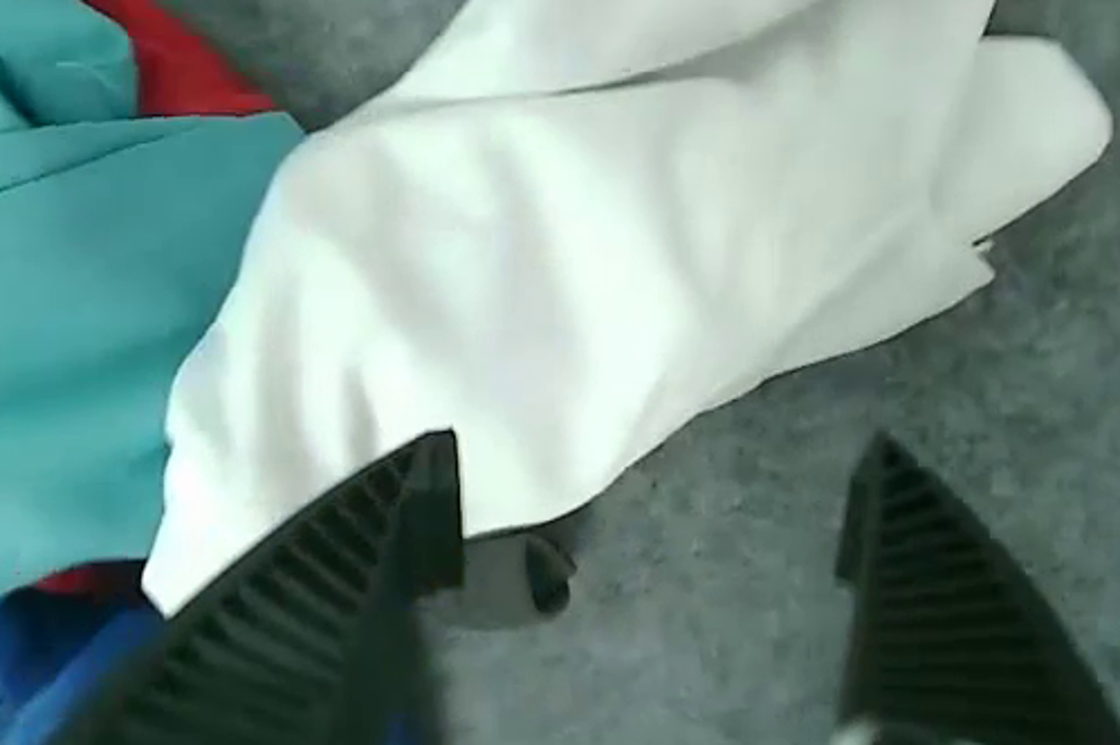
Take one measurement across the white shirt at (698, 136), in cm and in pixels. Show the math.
Actual span ≈ 18.8 cm
Edges: (272, 186), (1096, 90)
Span in pixels = √((1096 - 272)² + (186 - 90)²) = 830 px
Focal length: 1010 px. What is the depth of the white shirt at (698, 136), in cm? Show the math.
Distance = focal length × actual span / span in pixels = 1010 × 18.8 / 830 = 22.9 cm
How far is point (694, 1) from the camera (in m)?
0.22
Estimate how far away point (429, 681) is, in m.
0.27
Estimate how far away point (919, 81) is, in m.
0.23
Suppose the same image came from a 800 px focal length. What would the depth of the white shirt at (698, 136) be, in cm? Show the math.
Distance = focal length × actual span / span in pixels = 800 × 18.8 / 830 = 18.1 cm
